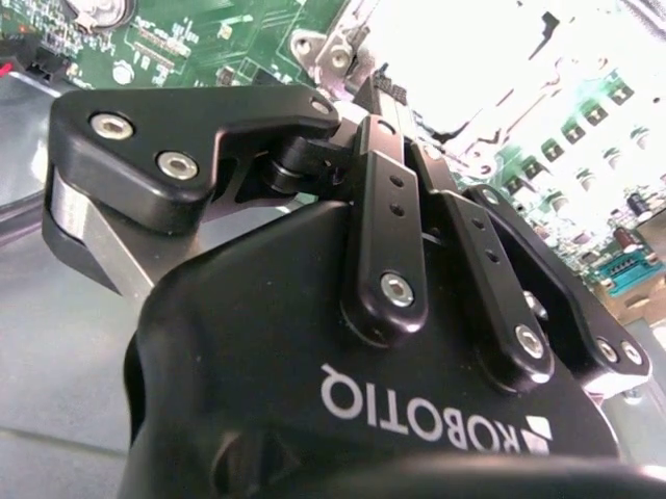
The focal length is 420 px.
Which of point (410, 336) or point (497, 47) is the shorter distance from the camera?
point (410, 336)
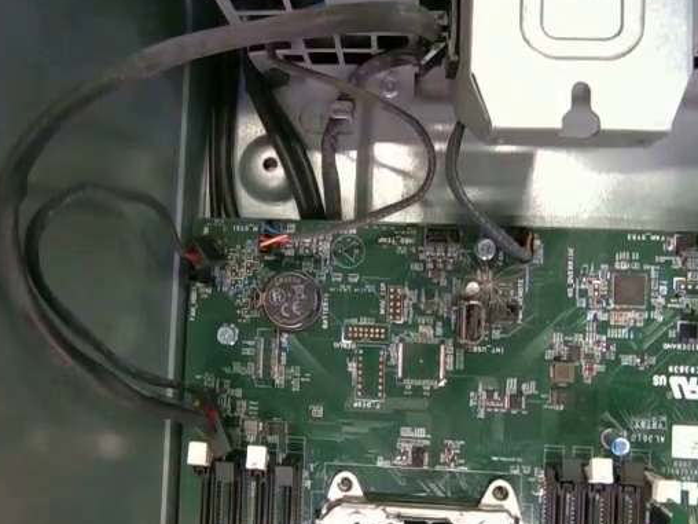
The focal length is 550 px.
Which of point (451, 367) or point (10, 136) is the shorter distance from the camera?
point (10, 136)
